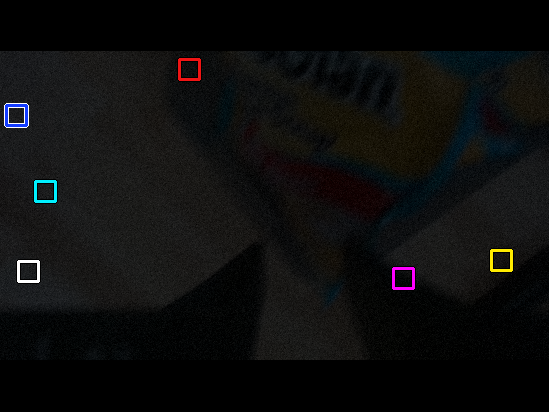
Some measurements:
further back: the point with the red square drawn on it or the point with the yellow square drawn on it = point with the yellow square drawn on it
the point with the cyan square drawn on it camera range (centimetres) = 21
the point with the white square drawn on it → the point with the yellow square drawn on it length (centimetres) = 39
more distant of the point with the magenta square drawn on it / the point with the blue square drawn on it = point with the blue square drawn on it
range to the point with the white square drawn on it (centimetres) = 22
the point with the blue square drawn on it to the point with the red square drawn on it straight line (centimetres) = 13
